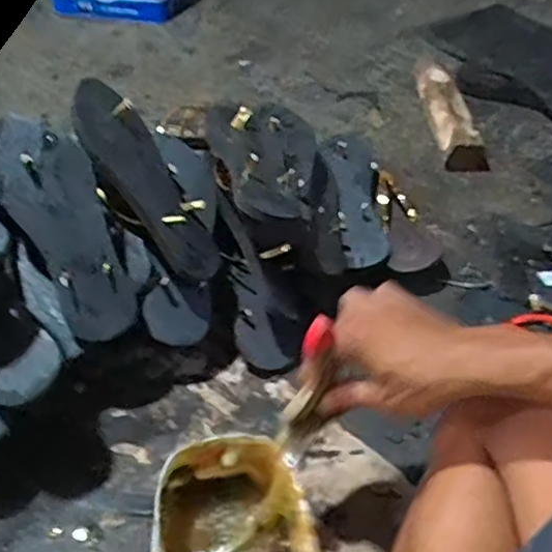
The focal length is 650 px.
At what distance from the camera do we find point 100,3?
4.221 feet

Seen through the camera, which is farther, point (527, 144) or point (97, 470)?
point (527, 144)

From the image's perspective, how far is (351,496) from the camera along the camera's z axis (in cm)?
63.5

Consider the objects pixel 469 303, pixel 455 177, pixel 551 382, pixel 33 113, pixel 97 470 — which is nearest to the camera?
pixel 551 382

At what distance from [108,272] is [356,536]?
35.2 cm

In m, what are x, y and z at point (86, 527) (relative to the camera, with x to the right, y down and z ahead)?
(-0.182, 0.242, 0.623)

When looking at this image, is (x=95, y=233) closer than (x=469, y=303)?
Yes

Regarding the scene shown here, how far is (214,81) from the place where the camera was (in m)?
1.165

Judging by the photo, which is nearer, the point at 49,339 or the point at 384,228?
the point at 49,339

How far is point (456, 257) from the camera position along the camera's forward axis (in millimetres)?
842

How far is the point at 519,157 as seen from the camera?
1017 mm

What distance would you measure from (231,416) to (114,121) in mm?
338

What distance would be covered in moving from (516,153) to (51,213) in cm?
72.3

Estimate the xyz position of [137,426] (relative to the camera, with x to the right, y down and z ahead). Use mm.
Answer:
(-148, 160, 690)

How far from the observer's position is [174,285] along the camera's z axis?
2.266 ft

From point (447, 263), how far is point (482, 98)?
0.457 metres

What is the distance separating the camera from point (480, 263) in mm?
840

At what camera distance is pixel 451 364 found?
441 mm

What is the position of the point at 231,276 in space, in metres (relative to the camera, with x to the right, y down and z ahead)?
(-0.052, 0.000, 0.763)

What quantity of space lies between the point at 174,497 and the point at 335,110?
0.721 meters

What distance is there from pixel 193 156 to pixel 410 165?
401 millimetres

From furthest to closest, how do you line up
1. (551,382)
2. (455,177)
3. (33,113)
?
(33,113) > (455,177) > (551,382)

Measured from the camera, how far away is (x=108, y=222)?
0.655 metres
